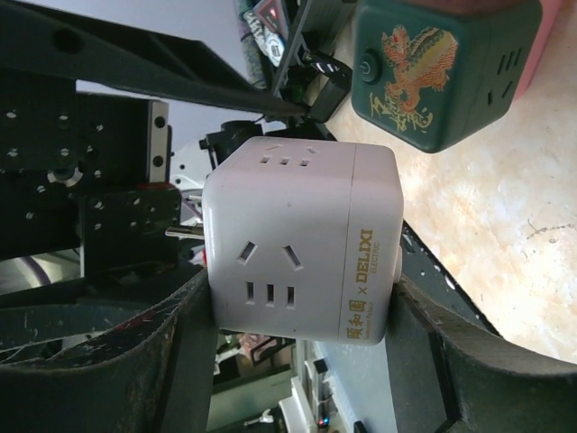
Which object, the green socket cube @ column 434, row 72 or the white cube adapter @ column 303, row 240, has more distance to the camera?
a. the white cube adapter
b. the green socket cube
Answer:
b
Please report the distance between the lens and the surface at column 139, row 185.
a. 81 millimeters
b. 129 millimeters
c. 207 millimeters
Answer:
c
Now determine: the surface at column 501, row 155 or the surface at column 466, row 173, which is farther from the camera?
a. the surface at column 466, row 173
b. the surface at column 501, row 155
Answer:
a
